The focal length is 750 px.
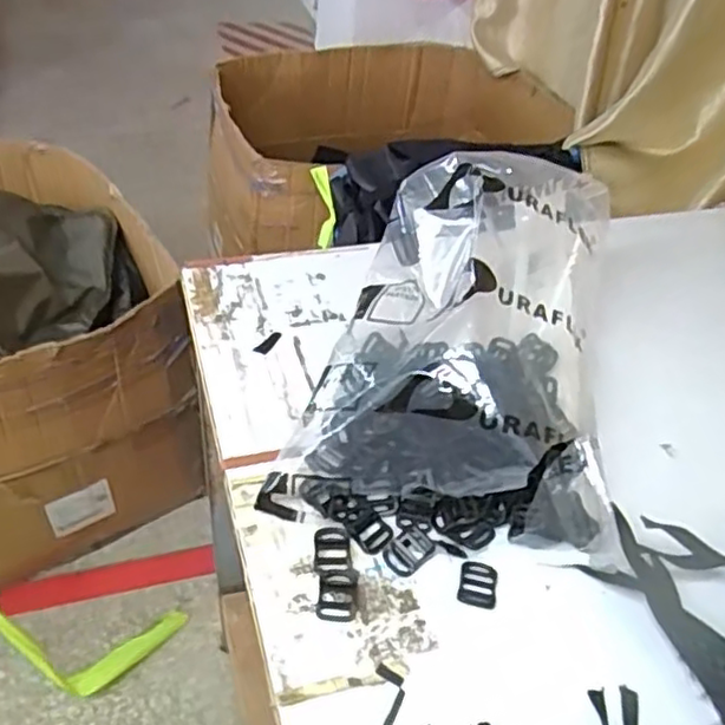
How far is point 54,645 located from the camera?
3.965 feet

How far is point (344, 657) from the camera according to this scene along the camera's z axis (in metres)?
0.482

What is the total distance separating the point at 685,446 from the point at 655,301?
17.4 cm

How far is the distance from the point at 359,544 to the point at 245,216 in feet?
3.042

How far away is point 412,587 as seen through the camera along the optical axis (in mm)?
522

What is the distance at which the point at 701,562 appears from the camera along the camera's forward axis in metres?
0.507

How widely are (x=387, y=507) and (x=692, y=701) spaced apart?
23.4 centimetres

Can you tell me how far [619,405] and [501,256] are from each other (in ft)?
0.547

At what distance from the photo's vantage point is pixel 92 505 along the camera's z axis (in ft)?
4.001

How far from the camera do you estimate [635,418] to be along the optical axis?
2.128 feet

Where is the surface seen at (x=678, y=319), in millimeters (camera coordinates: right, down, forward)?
(315, -43, 744)

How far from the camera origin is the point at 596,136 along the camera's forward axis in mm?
1220

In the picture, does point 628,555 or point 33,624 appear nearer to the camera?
point 628,555

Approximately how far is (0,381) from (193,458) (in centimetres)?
44.0

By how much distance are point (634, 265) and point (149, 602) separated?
95.6 cm

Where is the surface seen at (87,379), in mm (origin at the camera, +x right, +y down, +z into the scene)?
(-383, 24, 1042)

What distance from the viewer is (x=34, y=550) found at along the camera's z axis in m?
1.203

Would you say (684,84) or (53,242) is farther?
(53,242)

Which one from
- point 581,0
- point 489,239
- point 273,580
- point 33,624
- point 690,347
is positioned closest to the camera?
point 273,580

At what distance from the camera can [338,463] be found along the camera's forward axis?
585 millimetres

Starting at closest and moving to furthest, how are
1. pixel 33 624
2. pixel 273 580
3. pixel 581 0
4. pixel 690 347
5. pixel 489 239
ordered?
pixel 273 580 < pixel 489 239 < pixel 690 347 < pixel 33 624 < pixel 581 0

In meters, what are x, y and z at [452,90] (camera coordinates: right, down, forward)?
(0.202, -0.607, 1.666)

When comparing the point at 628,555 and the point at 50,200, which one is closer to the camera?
the point at 628,555
